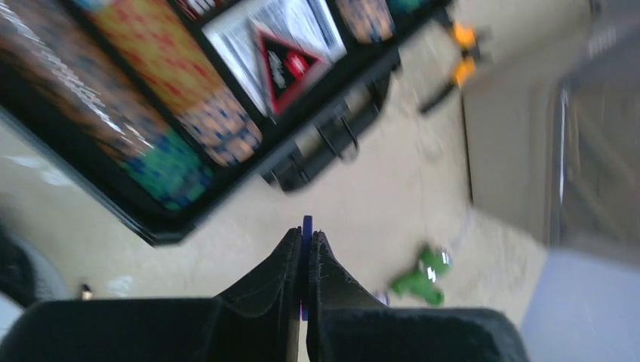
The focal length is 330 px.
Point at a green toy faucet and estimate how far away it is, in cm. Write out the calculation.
Pixel: (416, 283)
Edges: (416, 295), (429, 248)
Apparent size = √((429 − 416)² + (295 − 248)²) = 49 px
Physical size ≈ 6.3 cm
Distance = focal length × physical size / apparent size = 330 × 6.3 / 49 = 42.4 cm
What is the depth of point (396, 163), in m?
0.368
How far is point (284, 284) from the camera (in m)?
0.085
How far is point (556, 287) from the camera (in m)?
0.672
